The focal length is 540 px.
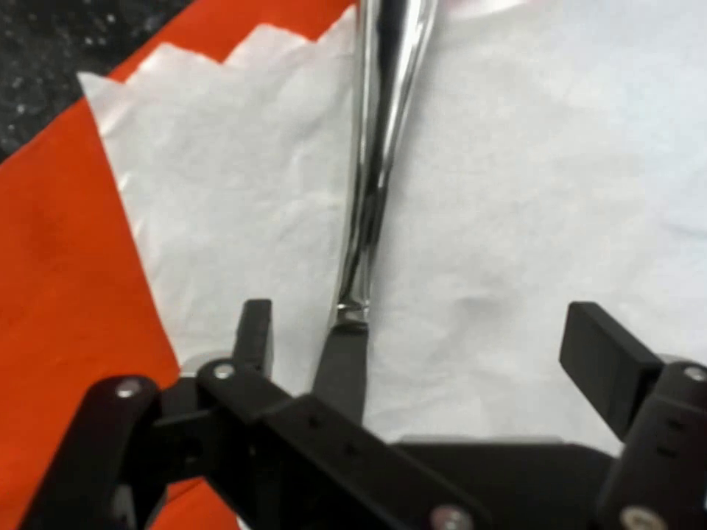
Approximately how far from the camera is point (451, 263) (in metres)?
0.179

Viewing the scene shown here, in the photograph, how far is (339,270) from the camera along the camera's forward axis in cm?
17.3

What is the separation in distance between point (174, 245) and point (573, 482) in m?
0.124

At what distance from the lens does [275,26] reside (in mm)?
145

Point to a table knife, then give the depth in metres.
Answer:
[368, 210], 0.163 metres

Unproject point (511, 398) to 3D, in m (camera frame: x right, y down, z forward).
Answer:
(0.058, 0.049, 0.203)

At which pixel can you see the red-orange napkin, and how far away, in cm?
(28, 309), 16.4 cm

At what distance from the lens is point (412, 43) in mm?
148

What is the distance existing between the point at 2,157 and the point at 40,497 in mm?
109

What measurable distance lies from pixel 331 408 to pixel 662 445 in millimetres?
54

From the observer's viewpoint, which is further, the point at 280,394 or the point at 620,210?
the point at 620,210

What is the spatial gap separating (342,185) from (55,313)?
9.9cm

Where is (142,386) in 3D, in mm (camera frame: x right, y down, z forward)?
(-42, 24, 104)

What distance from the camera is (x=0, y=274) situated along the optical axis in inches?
6.25

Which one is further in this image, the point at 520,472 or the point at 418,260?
the point at 418,260

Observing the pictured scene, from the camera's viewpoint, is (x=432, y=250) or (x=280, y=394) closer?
(x=280, y=394)

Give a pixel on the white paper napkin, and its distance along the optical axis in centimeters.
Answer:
[551,184], 17.3 centimeters

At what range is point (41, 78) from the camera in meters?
0.141

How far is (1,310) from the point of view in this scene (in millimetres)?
163

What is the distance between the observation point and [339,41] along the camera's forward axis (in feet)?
0.485
